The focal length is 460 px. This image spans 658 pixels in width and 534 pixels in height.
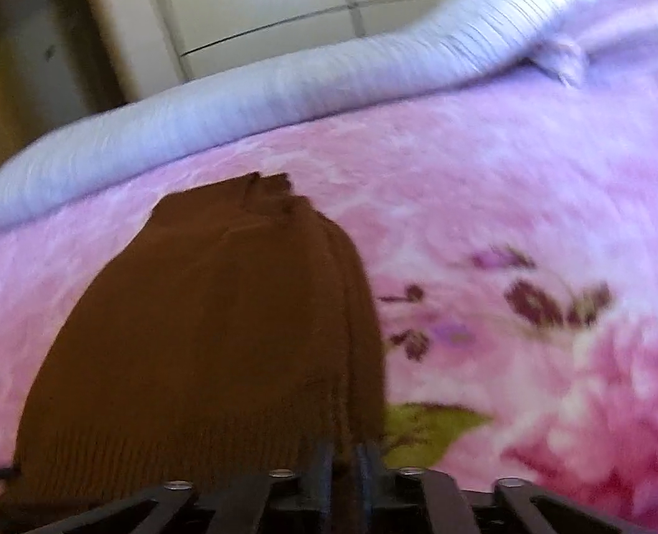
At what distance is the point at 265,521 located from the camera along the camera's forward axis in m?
0.076

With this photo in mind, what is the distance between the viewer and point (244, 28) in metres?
1.819

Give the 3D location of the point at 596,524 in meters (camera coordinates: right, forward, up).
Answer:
(0.046, 0.060, -0.042)

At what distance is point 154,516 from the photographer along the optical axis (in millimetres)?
69

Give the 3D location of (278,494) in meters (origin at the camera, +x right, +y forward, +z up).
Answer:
(-0.011, 0.087, -0.046)

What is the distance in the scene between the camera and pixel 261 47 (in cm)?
186.1

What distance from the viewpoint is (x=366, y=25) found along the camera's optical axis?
5.759ft

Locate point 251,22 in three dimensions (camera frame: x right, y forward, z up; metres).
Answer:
(-0.337, 1.803, 1.070)

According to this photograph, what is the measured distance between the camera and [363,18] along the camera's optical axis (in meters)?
1.742

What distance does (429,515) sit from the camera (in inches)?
2.75

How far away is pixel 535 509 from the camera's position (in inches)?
2.67

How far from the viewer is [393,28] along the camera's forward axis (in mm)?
1746
